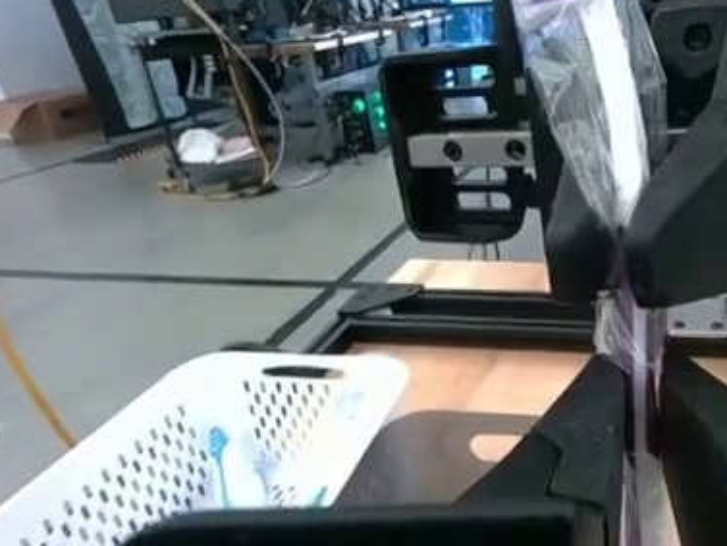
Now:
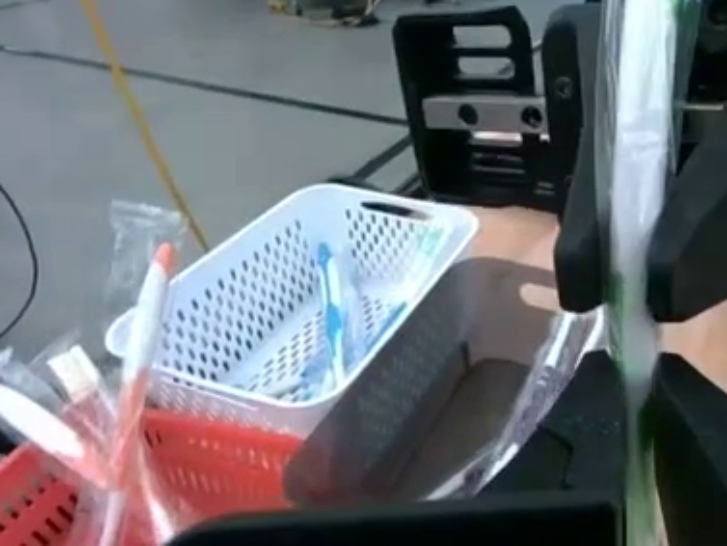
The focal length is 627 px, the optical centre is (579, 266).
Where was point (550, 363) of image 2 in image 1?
hidden
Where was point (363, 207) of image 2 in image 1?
[265, 375]
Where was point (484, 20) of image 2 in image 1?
moved
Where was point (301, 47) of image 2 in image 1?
[196, 223]
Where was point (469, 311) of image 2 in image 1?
[412, 481]
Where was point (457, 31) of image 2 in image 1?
moved
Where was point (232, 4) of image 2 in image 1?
[118, 191]
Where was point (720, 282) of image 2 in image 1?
on the gripper
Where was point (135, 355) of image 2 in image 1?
out of view
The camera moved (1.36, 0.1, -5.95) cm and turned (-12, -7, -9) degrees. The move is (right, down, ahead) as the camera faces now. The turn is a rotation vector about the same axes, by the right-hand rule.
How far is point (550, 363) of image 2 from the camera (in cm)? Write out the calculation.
In image 1: hidden, so can't triangulate
Depth ≈ 35.6 cm
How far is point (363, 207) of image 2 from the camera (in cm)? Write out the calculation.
In image 1: (265, 375)
Lens distortion: small
With the camera's turn undone = (265, 375) rotated by (12, 7, 9) degrees = (355, 199)
Disparity in x = 355 - 363 = -8 px, too small to triangulate
Depth ≈ 46.1 cm
